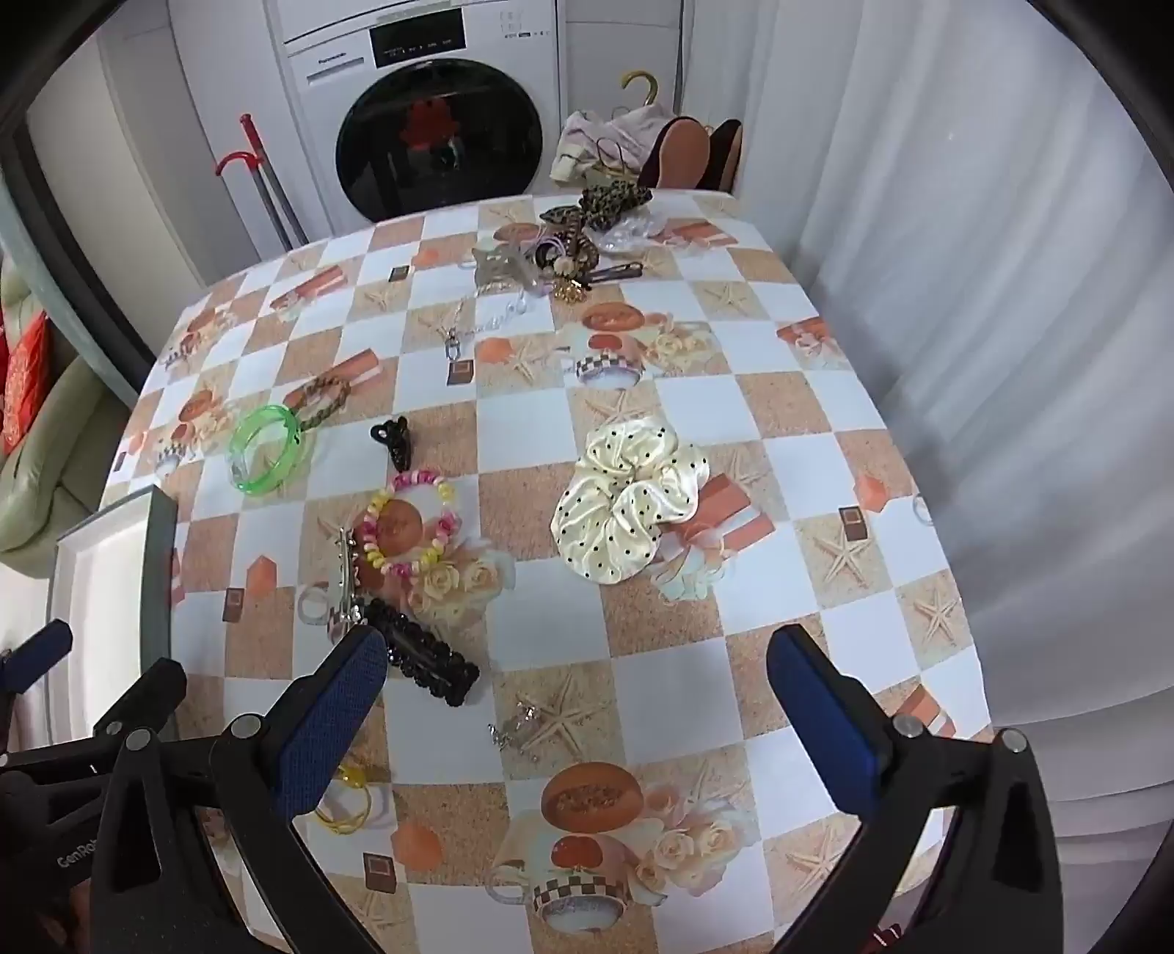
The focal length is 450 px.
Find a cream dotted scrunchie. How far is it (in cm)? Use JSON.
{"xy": [621, 492], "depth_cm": 24.2}
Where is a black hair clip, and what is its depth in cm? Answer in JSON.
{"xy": [393, 435], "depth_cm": 28.3}
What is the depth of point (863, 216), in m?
0.395
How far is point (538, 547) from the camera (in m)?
0.268
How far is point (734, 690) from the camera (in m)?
0.226
